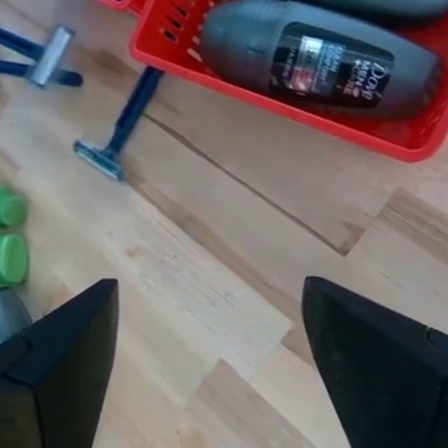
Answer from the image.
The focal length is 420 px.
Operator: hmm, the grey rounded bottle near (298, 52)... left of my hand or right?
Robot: right
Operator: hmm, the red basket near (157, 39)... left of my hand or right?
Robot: left
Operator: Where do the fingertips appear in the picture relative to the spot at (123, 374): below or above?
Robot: above
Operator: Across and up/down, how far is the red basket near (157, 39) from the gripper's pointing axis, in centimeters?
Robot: 2.2 left; 7.3 up
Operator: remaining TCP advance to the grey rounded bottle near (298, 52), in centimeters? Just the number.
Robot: 10.9
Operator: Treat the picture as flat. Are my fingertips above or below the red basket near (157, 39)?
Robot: below
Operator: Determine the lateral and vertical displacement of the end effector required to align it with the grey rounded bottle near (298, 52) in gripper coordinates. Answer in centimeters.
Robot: 4.3 right; 6.5 up
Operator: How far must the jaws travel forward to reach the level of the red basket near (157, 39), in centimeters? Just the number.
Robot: 14.7
